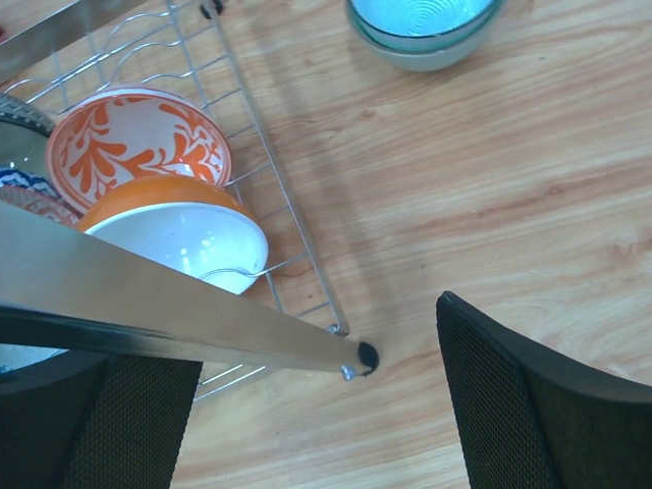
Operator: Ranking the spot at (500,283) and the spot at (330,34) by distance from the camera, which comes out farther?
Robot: spot at (330,34)
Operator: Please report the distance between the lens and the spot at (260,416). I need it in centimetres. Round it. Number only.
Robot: 32
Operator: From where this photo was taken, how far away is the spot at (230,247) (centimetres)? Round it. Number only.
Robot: 28
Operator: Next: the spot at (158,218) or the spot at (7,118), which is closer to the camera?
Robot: spot at (158,218)
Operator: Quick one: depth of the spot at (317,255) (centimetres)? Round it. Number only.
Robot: 35
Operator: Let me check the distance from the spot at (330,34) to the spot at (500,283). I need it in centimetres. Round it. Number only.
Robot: 27
